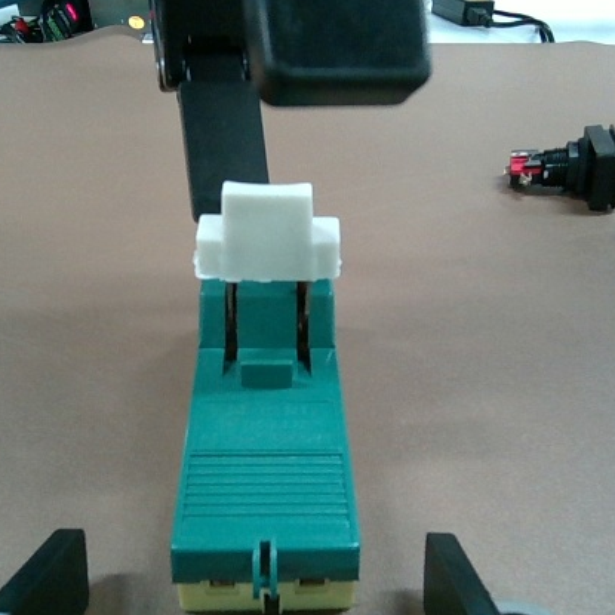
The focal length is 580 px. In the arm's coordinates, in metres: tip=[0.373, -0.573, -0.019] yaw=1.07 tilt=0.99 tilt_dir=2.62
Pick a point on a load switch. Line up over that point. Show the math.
Load switch: pixel (267, 476)
Spot straight below the gripper: (257, 565)
Error right in the picture ≈ 0.003 m
Error up in the picture ≈ 0.001 m
Picture right, in the arm's axes = (cos(yaw), sin(yaw)) = (cos(1.07), sin(1.07)) = (0.480, 0.877)
Picture up, in the arm's axes = (-sin(yaw), cos(yaw)) = (-0.877, 0.480)
Move = error right · picture right + error up · picture up = 0.003 · (0.480, 0.877) + 0.001 · (-0.877, 0.480) = (0.001, 0.003) m
New position = tip + move = (0.373, -0.573) + (0.001, 0.003) = (0.374, -0.570) m
Length of the move = √(0.001² + 0.003²) = 0.003 m
Lined up to begin with (within 0.02 m)? 0.003 < 0.02, so yes
